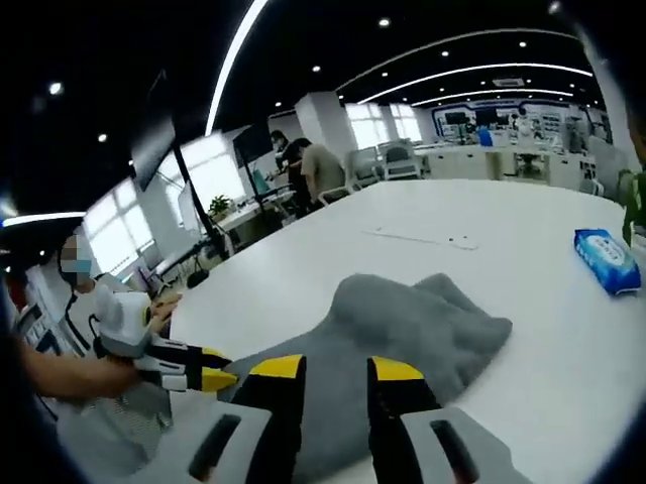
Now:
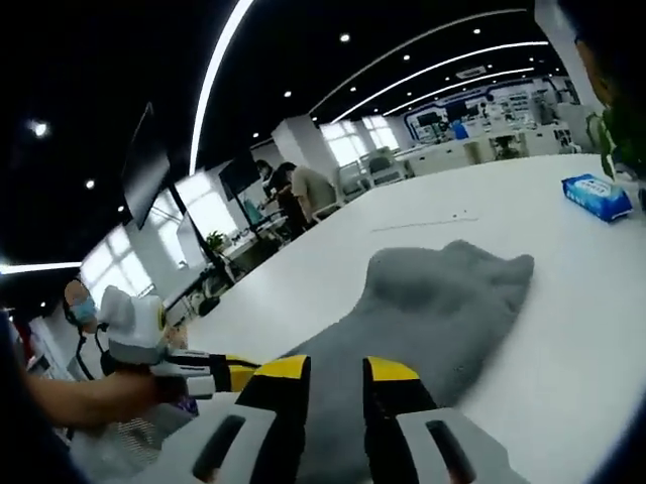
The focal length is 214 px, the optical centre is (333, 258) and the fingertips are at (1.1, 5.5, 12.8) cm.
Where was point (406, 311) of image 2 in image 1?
[361, 344]
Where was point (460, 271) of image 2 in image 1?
[428, 318]
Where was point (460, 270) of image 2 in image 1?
[428, 316]
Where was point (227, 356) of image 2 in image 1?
[203, 349]
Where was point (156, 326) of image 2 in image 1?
[142, 324]
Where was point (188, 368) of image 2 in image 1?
[165, 365]
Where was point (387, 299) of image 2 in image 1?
[346, 327]
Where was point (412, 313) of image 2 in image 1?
[365, 349]
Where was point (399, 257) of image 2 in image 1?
[370, 288]
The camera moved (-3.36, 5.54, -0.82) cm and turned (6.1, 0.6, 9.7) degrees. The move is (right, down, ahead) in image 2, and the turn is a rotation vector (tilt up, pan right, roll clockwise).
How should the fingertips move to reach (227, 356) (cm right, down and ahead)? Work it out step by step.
In image 1: (203, 349)
Lens distortion: too large to triangulate
Depth by eye ≈ 22.3 cm
Right of the camera ≈ -13.2 cm
Down from the camera ≈ 12.2 cm
From the fingertips = (right, down, depth) - fingertips = (-13.2, 12.2, 22.3) - (1.1, 5.5, 12.8) = (-14.3, 6.7, 9.5) cm
Would closing now pinch that exact spot? no
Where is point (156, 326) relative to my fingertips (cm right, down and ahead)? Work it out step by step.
In image 1: (142, 324)
Lens distortion: too large to triangulate
Depth by eye ≈ 15.1 cm
Right of the camera ≈ -17.6 cm
Down from the camera ≈ 6.7 cm
From the fingertips = (right, down, depth) - fingertips = (-17.6, 6.7, 15.1) - (1.1, 5.5, 12.8) = (-18.7, 1.2, 2.3) cm
Would closing now pinch that exact spot? no
